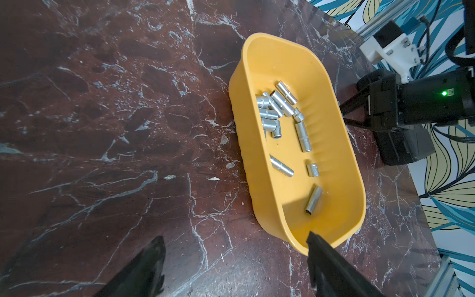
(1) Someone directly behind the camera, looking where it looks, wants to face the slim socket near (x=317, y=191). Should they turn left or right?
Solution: Right.
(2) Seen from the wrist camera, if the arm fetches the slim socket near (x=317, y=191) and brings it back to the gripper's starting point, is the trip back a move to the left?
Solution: Yes.
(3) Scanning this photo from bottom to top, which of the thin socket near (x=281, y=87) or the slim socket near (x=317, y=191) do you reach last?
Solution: The thin socket.
